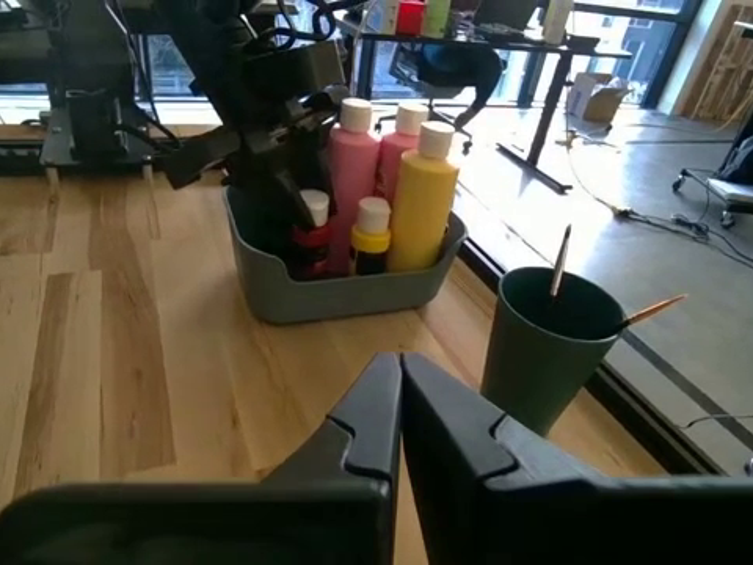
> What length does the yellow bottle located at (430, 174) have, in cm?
12.8 cm.
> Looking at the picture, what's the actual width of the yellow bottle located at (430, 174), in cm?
4.7 cm.
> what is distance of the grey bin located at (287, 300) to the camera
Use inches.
16.3 in.
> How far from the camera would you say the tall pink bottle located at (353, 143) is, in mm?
424 mm.
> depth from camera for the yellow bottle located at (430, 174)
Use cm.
40.8 cm.
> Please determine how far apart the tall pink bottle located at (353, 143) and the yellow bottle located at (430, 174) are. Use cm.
7.0 cm.
